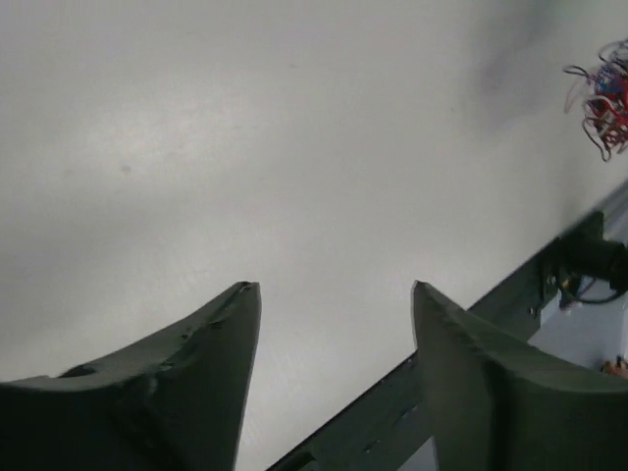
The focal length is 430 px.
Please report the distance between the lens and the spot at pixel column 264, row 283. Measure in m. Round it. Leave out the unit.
0.33
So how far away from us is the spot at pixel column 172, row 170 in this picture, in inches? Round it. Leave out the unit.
11
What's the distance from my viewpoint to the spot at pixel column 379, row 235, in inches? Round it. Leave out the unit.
15
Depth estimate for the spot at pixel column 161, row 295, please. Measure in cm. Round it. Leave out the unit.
29
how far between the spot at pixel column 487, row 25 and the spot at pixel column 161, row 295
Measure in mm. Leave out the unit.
389
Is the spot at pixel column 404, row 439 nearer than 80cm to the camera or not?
Yes.
